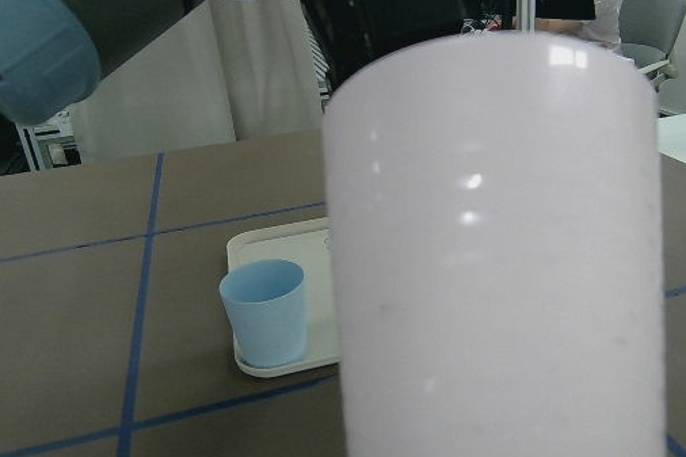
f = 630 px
What's the overall length of the cup at pixel [277, 331]?
=> 9.7 cm
would the cup at pixel [277, 331] be more than 5 cm across
=> Yes
What's the camera depth reading for the cup at pixel [277, 331]?
=> 55.2 cm
